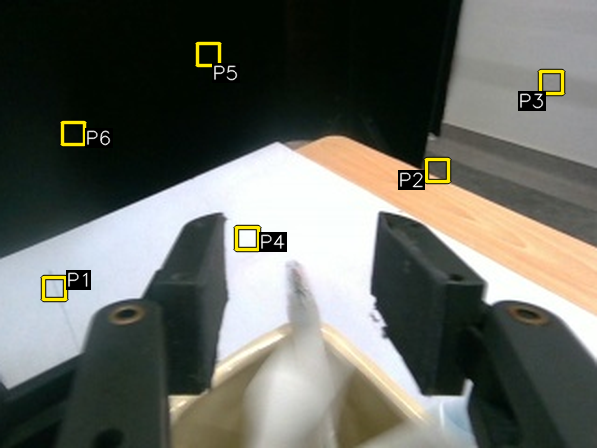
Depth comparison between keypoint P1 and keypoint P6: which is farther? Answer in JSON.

{"answer": "keypoint P6"}

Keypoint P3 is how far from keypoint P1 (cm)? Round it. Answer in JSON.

{"answer_cm": 159}

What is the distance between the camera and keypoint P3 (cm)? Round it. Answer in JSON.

{"answer_cm": 141}

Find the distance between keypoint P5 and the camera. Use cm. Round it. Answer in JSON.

{"answer_cm": 109}

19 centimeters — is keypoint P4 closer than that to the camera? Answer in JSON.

{"answer": false}

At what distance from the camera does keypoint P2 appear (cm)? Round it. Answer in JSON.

{"answer_cm": 165}

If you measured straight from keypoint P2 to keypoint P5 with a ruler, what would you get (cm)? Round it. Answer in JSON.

{"answer_cm": 100}

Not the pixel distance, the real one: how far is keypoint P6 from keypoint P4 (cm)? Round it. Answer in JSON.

{"answer_cm": 79}

